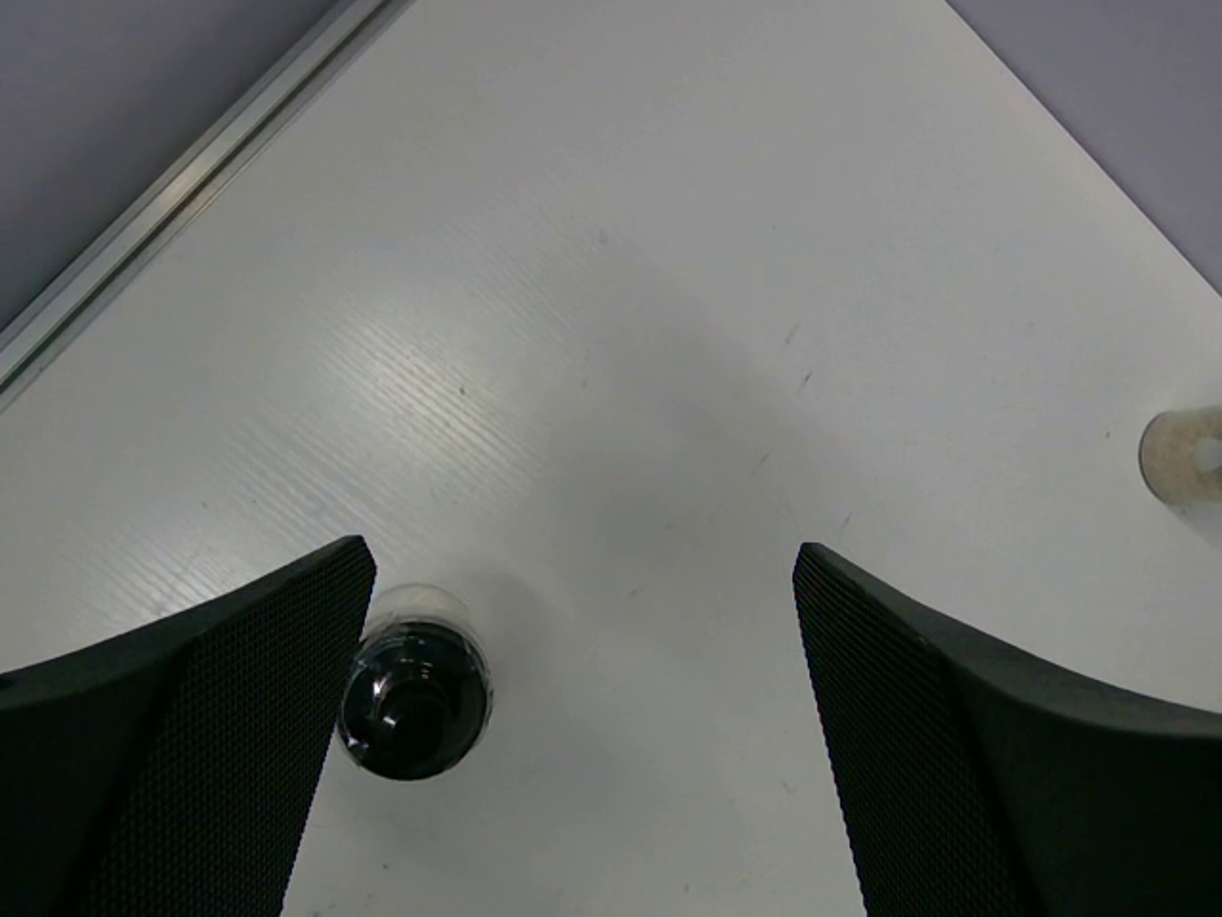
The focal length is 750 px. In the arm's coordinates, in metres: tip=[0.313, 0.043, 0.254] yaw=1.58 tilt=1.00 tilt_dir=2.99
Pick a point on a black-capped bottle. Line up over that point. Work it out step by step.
Black-capped bottle: pixel (415, 698)
Going straight down, the gripper lands at: (478, 542)
Gap right in the picture ≈ -0.029 m
Gap up in the picture ≈ -0.052 m
Picture right, in the arm's axes = (cos(yaw), sin(yaw)) = (cos(1.58), sin(1.58)) = (-0.009, 1.000)
Picture up, in the arm's axes = (-sin(yaw), cos(yaw)) = (-1.000, -0.009)
Move = gap right · picture right + gap up · picture up = -0.029 · (-0.009, 1.000) + (-0.052) · (-1.000, -0.009) = (0.052, -0.029) m
Target = tip + move = (0.313, 0.043) + (0.052, -0.029) = (0.365, 0.014) m
Length of the move = √(0.052² + (-0.029)²) = 0.060 m
Lined up to begin with (within 0.02 m)? 0.060 ≥ 0.02, so no
